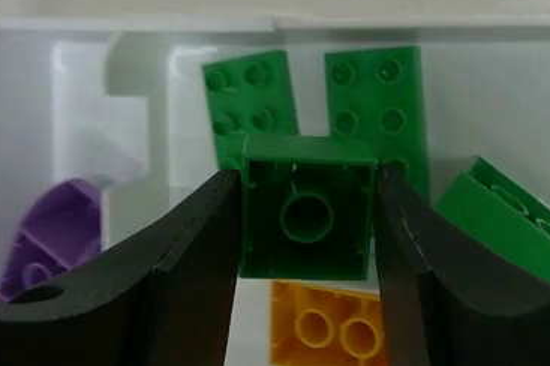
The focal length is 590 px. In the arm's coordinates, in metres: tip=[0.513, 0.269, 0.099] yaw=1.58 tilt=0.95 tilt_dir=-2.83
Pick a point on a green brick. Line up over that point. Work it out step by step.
Green brick: at (376, 104)
Where the gripper would land: (307, 178)
Error right in the picture: about 0.003 m
Error up in the picture: about 0.019 m
Picture right, in the arm's axes = (cos(yaw), sin(yaw)) = (cos(1.58), sin(1.58)) = (-0.009, 1.000)
Picture up, in the arm's axes = (-sin(yaw), cos(yaw)) = (-1.000, -0.009)
Move = error right * picture right + error up * picture up = 0.003 * (-0.009, 1.000) + 0.019 * (-1.000, -0.009) = (-0.019, 0.003) m
Target = tip + move = (0.513, 0.269) + (-0.019, 0.003) = (0.494, 0.272) m
Length of the move = sqrt((-0.019)^2 + 0.003^2) = 0.019 m
Lined up before moving (within 0.02 m)? 0.019 < 0.02, so yes
